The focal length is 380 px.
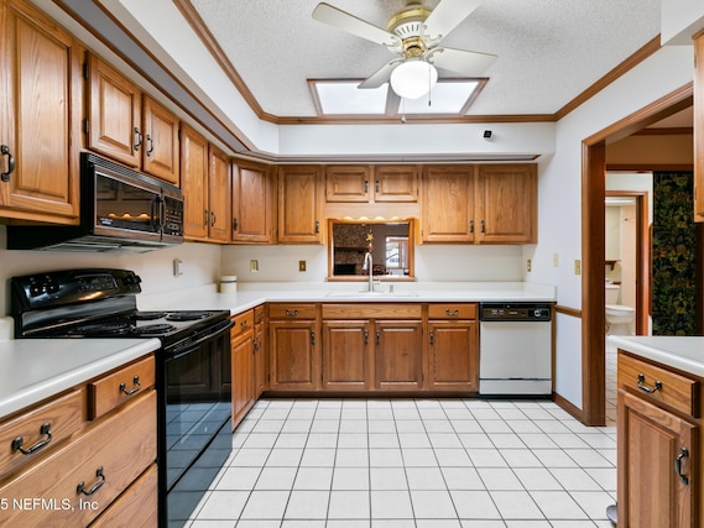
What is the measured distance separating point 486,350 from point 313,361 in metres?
1.45

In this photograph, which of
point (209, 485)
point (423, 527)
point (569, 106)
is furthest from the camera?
point (569, 106)

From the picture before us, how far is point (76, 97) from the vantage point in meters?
1.45

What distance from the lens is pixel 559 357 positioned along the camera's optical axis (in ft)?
10.1

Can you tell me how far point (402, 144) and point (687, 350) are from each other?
2.46 meters

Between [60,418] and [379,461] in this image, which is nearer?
[60,418]

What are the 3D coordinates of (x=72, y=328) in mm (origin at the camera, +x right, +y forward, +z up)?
(-1241, 1705, -286)

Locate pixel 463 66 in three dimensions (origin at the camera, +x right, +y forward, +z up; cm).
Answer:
(60, 201, 106)

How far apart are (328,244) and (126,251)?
195 centimetres

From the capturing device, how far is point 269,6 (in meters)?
1.79

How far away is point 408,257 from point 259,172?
1.64 m

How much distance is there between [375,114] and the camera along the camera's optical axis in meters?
3.10

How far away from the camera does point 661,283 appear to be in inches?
169

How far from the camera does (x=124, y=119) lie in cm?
174

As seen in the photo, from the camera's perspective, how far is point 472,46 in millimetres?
2146

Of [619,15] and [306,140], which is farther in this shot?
[306,140]

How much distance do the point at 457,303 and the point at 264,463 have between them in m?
1.88

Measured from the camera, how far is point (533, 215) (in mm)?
3459

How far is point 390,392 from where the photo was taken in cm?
318

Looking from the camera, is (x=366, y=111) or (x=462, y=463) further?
(x=366, y=111)

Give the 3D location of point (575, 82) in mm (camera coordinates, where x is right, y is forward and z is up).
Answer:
(1533, 2560, 1243)

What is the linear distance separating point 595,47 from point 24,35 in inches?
104

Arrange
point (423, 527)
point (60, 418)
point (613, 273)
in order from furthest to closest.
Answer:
point (613, 273) → point (423, 527) → point (60, 418)
